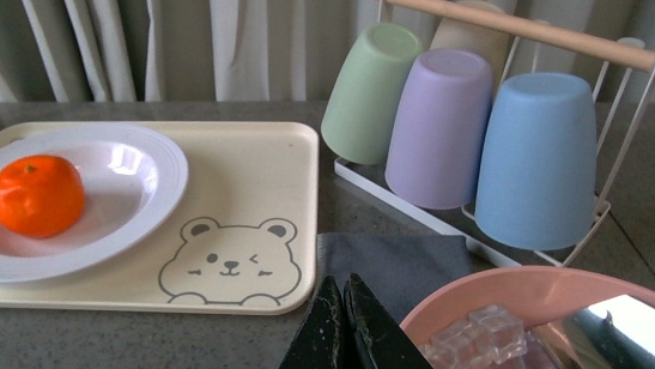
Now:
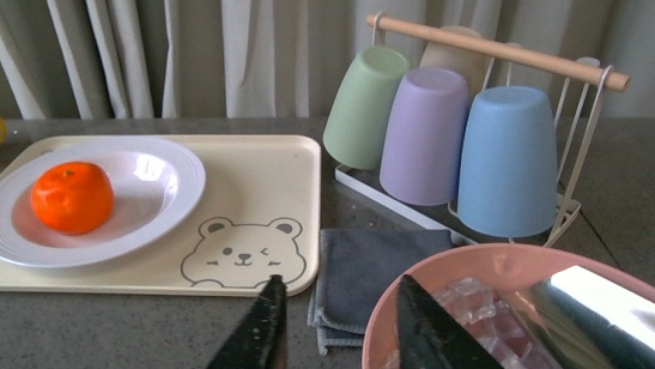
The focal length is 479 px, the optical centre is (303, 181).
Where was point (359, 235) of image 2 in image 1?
[362, 240]
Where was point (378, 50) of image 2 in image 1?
[385, 28]
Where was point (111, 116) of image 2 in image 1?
[90, 99]
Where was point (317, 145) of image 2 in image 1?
[315, 134]
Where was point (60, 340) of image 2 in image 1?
[16, 367]
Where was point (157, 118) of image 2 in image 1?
[139, 101]
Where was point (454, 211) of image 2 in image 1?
[470, 213]
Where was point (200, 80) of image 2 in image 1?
[186, 60]
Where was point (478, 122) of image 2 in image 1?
[504, 116]
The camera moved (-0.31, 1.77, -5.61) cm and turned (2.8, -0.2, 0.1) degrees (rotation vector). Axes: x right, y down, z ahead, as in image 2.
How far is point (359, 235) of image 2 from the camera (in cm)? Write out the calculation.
Same point in image 1: (362, 240)
Lens distortion: small
Corrected for the turn = (362, 240) rotated by (-2.8, 0.2, -0.1) degrees = (364, 264)
Disparity in y = 264 - 235 = 29 px
Pixels from centre = 264 - 181 = 83 px
Depth = (focal length * move down - pixels from centre * move ahead) / disparity = (479 * 1.77 - 83 * (-5.61)) / 29 = (847.83 - (-465.63)) / 29 = 1313.46 / 29 = 45.3 cm
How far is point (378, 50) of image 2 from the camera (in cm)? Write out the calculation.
Same point in image 1: (385, 28)
Lens distortion: small
Corrected for the turn = (385, 28) rotated by (-2.8, 0.2, -0.1) degrees = (385, 53)
Disparity in x = 385 - 378 = 7 px, too small to triangulate
Depth ≈ 44.1 cm
